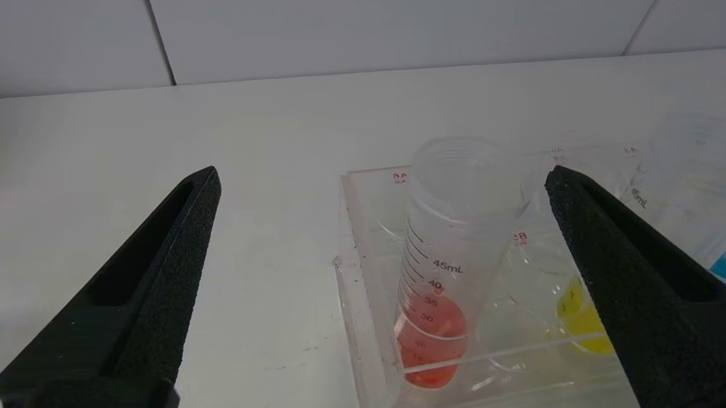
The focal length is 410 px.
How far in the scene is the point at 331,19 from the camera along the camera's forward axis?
0.297 m

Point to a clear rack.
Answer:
(357, 271)

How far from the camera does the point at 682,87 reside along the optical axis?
0.354 m

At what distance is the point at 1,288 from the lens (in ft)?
0.674

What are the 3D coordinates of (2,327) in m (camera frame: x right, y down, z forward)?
(-0.174, 0.060, 0.194)

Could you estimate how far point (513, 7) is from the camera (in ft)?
1.052

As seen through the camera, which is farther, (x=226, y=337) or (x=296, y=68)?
(x=296, y=68)

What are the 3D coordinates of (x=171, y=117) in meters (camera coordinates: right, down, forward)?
(-0.137, -0.061, 0.289)

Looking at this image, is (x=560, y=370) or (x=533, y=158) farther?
(x=533, y=158)

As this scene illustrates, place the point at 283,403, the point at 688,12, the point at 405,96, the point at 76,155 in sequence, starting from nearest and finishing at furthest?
1. the point at 283,403
2. the point at 76,155
3. the point at 405,96
4. the point at 688,12

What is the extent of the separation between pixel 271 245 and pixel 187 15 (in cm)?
17.2

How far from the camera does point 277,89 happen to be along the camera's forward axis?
12.45 inches

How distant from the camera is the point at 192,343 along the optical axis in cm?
19.7

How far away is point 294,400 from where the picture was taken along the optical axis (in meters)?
0.185

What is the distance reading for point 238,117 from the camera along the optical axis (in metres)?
0.294

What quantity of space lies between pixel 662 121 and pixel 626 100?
0.030 metres

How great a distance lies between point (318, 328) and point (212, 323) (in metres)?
0.052
